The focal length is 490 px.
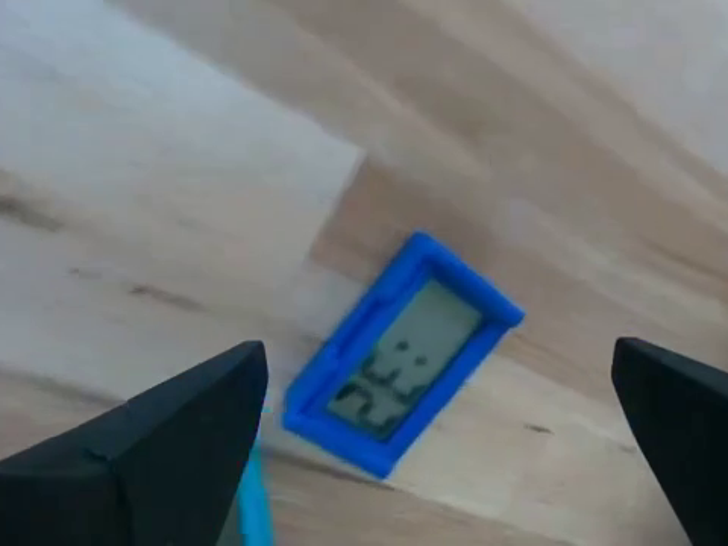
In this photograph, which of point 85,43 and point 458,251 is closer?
point 85,43

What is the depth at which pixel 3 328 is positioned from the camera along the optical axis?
0.423 ft

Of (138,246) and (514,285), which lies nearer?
(138,246)

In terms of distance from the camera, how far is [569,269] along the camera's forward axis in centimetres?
15.1

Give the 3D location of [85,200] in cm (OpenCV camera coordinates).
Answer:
(-6.7, -1.7, 12.3)

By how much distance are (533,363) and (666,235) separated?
0.061 meters

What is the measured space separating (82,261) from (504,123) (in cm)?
11.6

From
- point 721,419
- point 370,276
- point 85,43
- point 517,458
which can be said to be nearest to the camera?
point 721,419

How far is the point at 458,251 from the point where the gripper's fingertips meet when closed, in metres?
0.044

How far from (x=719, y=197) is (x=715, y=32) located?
0.051 m

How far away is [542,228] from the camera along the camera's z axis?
14.6 cm

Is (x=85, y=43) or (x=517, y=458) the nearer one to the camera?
(x=85, y=43)

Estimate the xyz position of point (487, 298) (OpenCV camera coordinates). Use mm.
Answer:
(34, 7, 132)

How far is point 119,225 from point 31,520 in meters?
0.089

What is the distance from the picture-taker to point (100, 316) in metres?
0.132

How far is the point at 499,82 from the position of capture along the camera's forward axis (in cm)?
13.1

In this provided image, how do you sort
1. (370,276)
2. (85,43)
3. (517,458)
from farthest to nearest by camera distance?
1. (517,458)
2. (370,276)
3. (85,43)

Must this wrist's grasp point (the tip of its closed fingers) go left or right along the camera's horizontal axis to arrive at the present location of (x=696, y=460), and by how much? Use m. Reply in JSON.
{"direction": "right", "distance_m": 0.036}

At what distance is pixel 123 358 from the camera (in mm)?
136

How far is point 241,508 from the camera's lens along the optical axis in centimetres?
14.0

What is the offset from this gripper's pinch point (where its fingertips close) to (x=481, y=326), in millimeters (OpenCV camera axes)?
(14, -4, 29)

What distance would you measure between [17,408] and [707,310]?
0.714ft

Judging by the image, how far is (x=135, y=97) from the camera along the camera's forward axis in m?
0.119

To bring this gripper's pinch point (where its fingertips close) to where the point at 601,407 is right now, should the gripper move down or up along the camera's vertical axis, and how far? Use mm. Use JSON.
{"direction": "down", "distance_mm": 30}

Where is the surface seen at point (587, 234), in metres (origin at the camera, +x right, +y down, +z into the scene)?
(0.071, -0.012, 0.149)

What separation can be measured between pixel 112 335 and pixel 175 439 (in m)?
0.073

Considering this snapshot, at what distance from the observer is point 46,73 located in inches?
4.50
